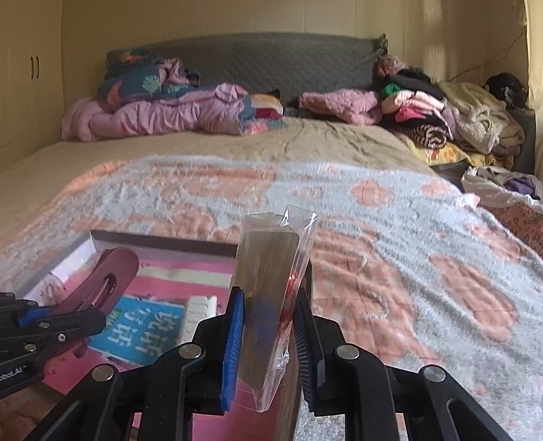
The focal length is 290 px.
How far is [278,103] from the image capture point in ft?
5.830

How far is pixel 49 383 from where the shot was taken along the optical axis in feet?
0.538

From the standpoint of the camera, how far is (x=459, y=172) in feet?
4.080

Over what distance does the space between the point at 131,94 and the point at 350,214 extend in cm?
127.6

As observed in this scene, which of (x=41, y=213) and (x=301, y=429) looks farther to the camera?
(x=41, y=213)

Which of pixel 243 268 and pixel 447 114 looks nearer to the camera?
pixel 243 268

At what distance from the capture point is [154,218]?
1.515 feet

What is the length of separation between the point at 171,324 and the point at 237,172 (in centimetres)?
44.9

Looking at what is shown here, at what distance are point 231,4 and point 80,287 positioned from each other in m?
2.342

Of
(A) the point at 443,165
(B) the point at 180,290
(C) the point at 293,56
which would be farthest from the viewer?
(C) the point at 293,56

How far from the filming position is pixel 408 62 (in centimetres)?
180.8

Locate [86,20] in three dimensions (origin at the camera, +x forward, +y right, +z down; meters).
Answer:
(1.790, -1.738, -1.899)

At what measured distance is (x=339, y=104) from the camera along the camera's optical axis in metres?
1.461

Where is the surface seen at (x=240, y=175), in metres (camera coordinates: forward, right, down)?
(0.646, -0.069, -0.101)

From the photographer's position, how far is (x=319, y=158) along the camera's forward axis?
83.7 cm

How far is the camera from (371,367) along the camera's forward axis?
71mm

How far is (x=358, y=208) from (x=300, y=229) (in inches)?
16.61
